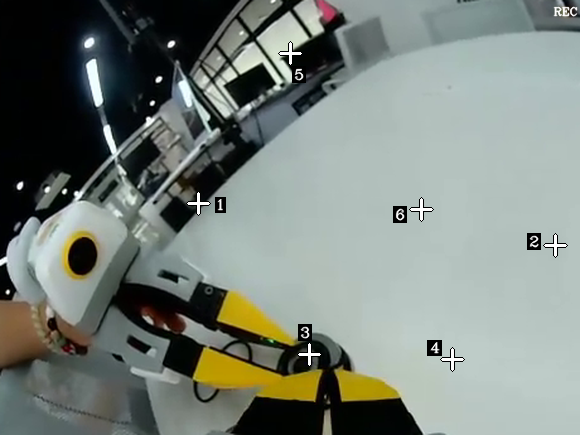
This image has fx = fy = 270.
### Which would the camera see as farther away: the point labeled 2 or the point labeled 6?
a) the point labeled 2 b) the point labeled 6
b) the point labeled 6

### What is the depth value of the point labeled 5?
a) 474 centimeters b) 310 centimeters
b) 310 centimeters

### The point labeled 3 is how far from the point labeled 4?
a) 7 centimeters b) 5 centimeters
a) 7 centimeters

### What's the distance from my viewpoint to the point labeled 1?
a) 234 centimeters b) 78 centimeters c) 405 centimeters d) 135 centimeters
c) 405 centimeters

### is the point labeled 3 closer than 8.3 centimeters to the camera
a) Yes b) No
b) No

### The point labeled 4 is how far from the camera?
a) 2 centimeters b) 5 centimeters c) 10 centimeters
c) 10 centimeters

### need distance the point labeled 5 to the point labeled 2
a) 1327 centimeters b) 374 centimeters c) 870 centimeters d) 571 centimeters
b) 374 centimeters

